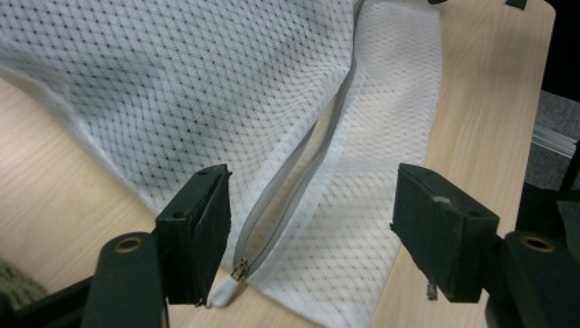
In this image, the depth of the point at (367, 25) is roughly 29.2 cm.
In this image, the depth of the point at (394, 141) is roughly 22.1 cm.
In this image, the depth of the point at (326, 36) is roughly 21.6 cm.
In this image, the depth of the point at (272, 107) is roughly 20.2 cm.
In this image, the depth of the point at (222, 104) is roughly 19.0 cm.
